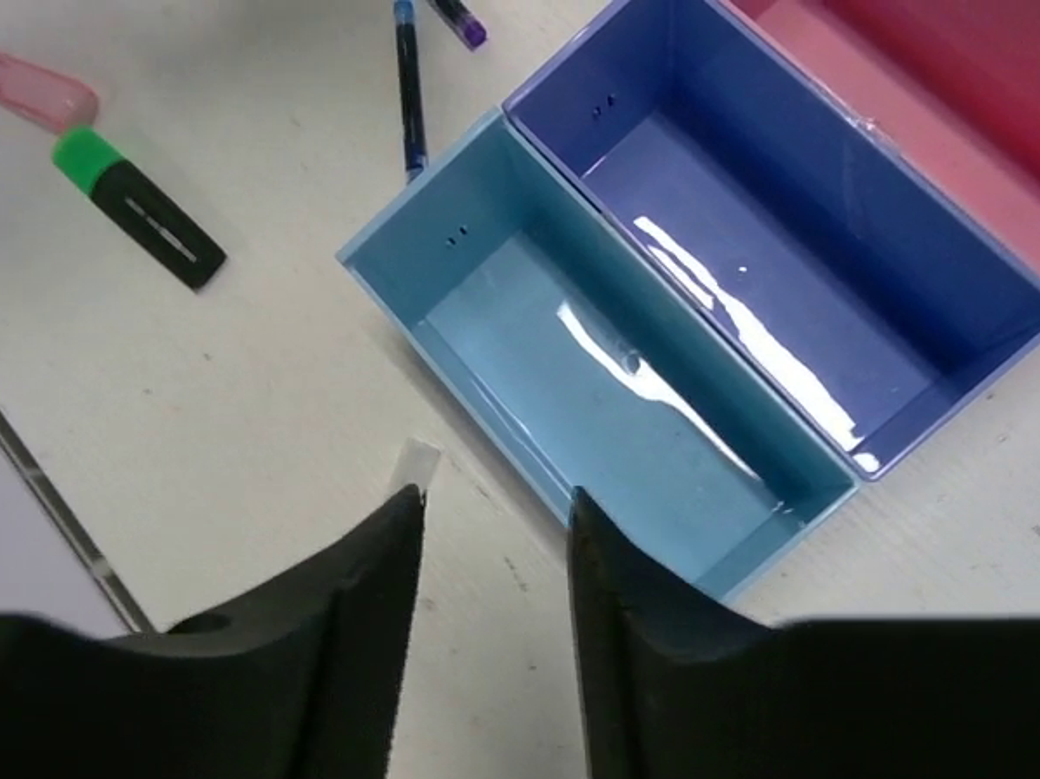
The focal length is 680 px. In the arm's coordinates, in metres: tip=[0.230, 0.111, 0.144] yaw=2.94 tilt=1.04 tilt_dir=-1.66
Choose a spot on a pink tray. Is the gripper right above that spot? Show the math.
Pink tray: at (976, 104)
Going straight down, the gripper lands at: (540, 509)
Gap right in the picture ≈ 0.159 m
Gap up in the picture ≈ 0.154 m
Picture right, in the arm's axes = (cos(yaw), sin(yaw)) = (cos(2.94), sin(2.94)) = (-0.980, 0.200)
Picture up, in the arm's axes = (-sin(yaw), cos(yaw)) = (-0.200, -0.980)
Move = gap right * picture right + gap up * picture up = 0.159 * (-0.980, 0.200) + 0.154 * (-0.200, -0.980) = (-0.187, -0.119) m
New position = tip + move = (0.230, 0.111) + (-0.187, -0.119) = (0.043, -0.008) m
Distance to move = sqrt((-0.187)^2 + (-0.119)^2) = 0.222 m
Lined up (within 0.02 m)? 0.222 >= 0.02, so no
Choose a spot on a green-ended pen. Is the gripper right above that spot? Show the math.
Green-ended pen: at (89, 160)
Going straight down, the gripper lands at: (540, 509)
Gap right in the picture ≈ -0.230 m
Gap up in the picture ≈ 0.168 m
Picture right, in the arm's axes = (cos(yaw), sin(yaw)) = (cos(2.94), sin(2.94)) = (-0.980, 0.200)
Picture up, in the arm's axes = (-sin(yaw), cos(yaw)) = (-0.200, -0.980)
Move = gap right * picture right + gap up * picture up = -0.230 * (-0.980, 0.200) + 0.168 * (-0.200, -0.980) = (0.192, -0.211) m
New position = tip + move = (0.230, 0.111) + (0.192, -0.211) = (0.422, -0.100) m
Distance to move = sqrt(0.192^2 + (-0.211)^2) = 0.285 m
Lined up (within 0.02 m)? 0.285 >= 0.02, so no
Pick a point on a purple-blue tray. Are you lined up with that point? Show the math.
Purple-blue tray: at (860, 290)
Going straight down, the gripper lands at: (540, 509)
Gap right in the picture ≈ 0.115 m
Gap up in the picture ≈ 0.086 m
Picture right, in the arm's axes = (cos(yaw), sin(yaw)) = (cos(2.94), sin(2.94)) = (-0.980, 0.200)
Picture up, in the arm's axes = (-sin(yaw), cos(yaw)) = (-0.200, -0.980)
Move = gap right * picture right + gap up * picture up = 0.115 * (-0.980, 0.200) + 0.086 * (-0.200, -0.980) = (-0.130, -0.061) m
New position = tip + move = (0.230, 0.111) + (-0.130, -0.061) = (0.100, 0.050) m
Distance to move = sqrt((-0.130)^2 + (-0.061)^2) = 0.144 m
Lined up (within 0.02 m)? 0.144 >= 0.02, so no
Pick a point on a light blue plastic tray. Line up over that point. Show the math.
Light blue plastic tray: at (570, 351)
Going straight down, the gripper lands at: (540, 509)
Gap right in the picture ≈ 0.002 m
Gap up in the picture ≈ 0.067 m
Picture right, in the arm's axes = (cos(yaw), sin(yaw)) = (cos(2.94), sin(2.94)) = (-0.980, 0.200)
Picture up, in the arm's axes = (-sin(yaw), cos(yaw)) = (-0.200, -0.980)
Move = gap right * picture right + gap up * picture up = 0.002 * (-0.980, 0.200) + 0.067 * (-0.200, -0.980) = (-0.015, -0.065) m
New position = tip + move = (0.230, 0.111) + (-0.015, -0.065) = (0.215, 0.046) m
Distance to move = sqrt((-0.015)^2 + (-0.065)^2) = 0.067 m
Lined up before the move (within 0.02 m)? 0.067 >= 0.02, so no
